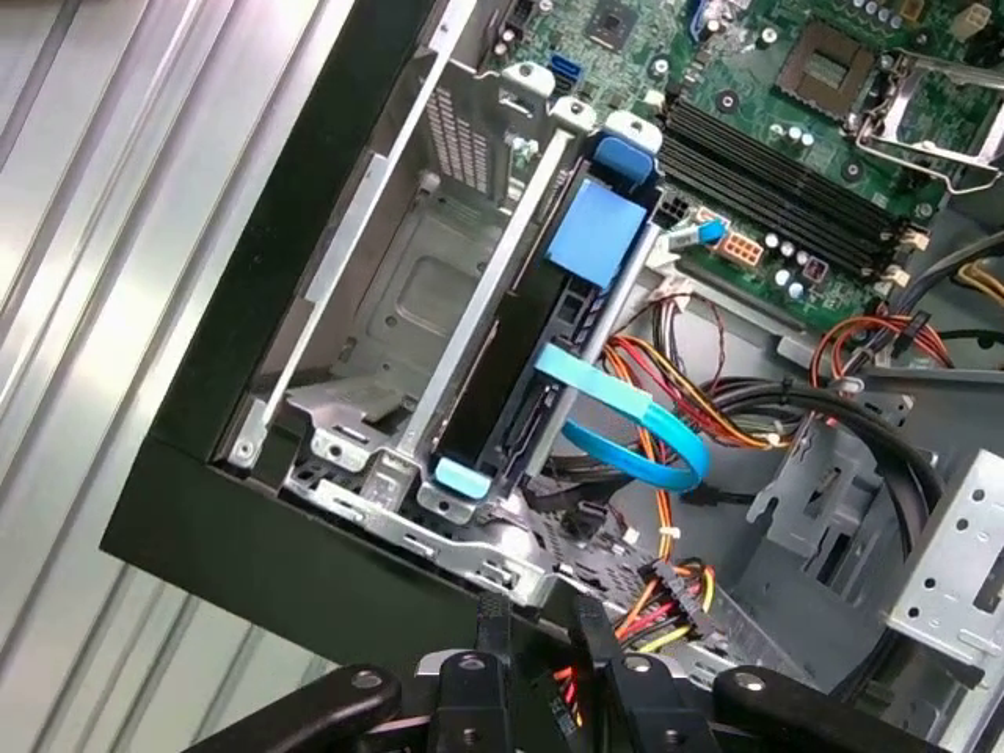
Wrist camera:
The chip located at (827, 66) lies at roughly 32.7 cm from the camera.
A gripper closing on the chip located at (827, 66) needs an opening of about 4.3 cm.
